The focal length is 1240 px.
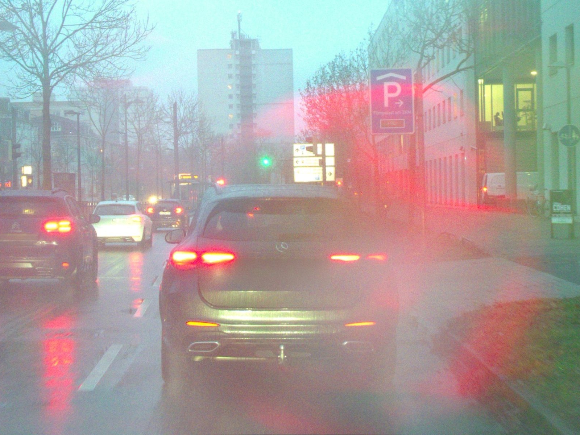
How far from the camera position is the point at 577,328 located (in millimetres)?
11885

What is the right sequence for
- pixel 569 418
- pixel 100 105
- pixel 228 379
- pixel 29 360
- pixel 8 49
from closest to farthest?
pixel 569 418
pixel 228 379
pixel 29 360
pixel 8 49
pixel 100 105

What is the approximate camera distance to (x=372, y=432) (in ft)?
28.5

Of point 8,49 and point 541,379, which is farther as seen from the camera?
point 8,49

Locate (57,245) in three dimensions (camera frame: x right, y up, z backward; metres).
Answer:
(-3.55, -0.42, -18.99)

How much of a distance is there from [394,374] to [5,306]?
11.1m

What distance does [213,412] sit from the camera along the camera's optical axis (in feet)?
28.6

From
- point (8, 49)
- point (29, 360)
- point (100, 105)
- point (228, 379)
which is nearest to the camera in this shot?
point (228, 379)

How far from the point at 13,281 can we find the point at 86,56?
80.8 feet

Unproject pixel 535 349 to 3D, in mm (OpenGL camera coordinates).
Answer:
(2041, -1091, -10319)

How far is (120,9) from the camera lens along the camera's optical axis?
152 feet

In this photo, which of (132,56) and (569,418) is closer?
(569,418)

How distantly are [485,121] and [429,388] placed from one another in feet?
194

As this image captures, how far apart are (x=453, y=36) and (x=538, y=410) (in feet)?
84.5

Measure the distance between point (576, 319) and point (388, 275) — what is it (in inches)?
168

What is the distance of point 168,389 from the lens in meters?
8.73

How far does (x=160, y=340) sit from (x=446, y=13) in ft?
83.5

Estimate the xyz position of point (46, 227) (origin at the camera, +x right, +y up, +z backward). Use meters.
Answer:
(-3.67, -0.15, -18.78)

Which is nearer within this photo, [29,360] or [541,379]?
[541,379]

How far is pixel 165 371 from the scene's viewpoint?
866 cm

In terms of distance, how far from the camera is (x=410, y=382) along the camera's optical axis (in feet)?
28.6

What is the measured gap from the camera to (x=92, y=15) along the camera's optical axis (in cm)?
4448

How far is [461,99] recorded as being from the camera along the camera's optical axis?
74859 mm
